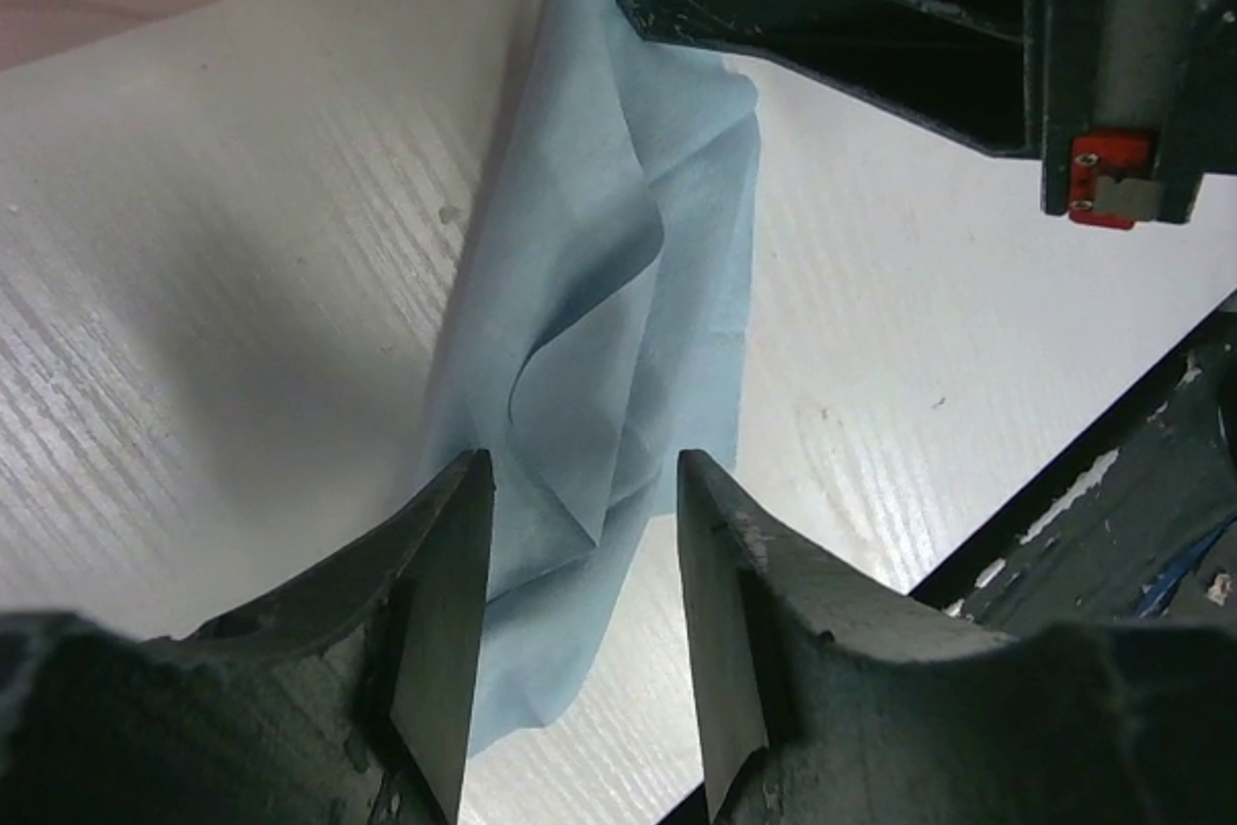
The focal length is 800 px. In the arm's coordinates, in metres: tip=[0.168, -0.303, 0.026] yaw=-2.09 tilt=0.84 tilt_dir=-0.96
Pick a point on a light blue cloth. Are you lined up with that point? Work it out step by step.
Light blue cloth: pixel (591, 360)
Spot straight below the gripper: (568, 460)
Gap right in the picture ≈ 0.005 m
Gap up in the picture ≈ 0.019 m
Picture right, in the arm's axes = (cos(yaw), sin(yaw)) = (cos(-2.09), sin(-2.09)) = (-0.496, -0.868)
Picture up, in the arm's axes = (-sin(yaw), cos(yaw)) = (0.868, -0.496)
Move = gap right · picture right + gap up · picture up = 0.005 · (-0.496, -0.868) + 0.019 · (0.868, -0.496) = (0.014, -0.014) m
Target = tip + move = (0.168, -0.303) + (0.014, -0.014) = (0.182, -0.317) m
Length of the move = √(0.014² + (-0.014)²) = 0.01980 m
Lined up (within 0.02 m)? 0.01980 < 0.02, so yes
